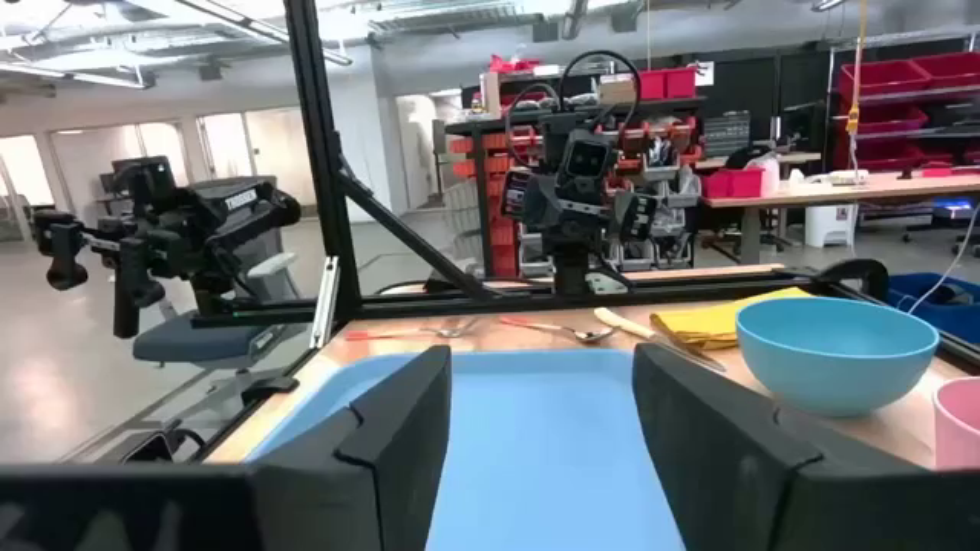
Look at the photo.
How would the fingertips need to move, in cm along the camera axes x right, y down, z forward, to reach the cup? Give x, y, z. (21.8, 6.8, 13.6)
